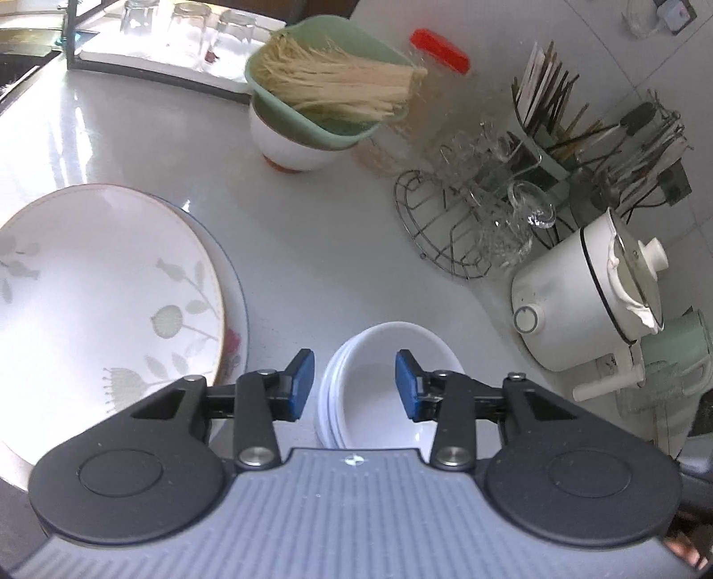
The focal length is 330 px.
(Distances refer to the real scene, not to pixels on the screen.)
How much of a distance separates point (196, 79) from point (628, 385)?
669 mm

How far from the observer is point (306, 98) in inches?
10.14

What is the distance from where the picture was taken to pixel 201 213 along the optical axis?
0.265 metres

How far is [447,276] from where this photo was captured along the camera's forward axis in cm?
38.3

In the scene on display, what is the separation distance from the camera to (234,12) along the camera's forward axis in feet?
0.956

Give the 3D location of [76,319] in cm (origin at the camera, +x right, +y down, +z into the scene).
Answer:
(-18.8, 2.6, 16.6)

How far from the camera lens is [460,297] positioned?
0.379 m

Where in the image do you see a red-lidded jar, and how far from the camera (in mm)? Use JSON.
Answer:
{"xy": [439, 49], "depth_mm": 348}

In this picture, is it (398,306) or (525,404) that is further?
(398,306)

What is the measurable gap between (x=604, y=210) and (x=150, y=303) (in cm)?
69.6

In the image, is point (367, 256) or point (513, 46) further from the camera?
point (513, 46)

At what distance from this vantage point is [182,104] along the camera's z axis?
0.306 meters

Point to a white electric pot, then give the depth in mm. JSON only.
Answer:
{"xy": [588, 307], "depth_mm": 316}

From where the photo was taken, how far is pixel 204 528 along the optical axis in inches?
1.50

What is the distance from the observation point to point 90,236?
185 millimetres

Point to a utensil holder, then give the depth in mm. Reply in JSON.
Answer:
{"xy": [551, 172], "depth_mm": 463}

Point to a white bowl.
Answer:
(379, 356)

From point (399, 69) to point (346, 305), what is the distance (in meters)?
0.209

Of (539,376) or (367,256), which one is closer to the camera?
(367,256)

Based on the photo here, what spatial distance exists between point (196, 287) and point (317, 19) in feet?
0.929

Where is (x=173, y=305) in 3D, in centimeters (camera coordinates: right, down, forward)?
(-11.7, 1.5, 19.2)
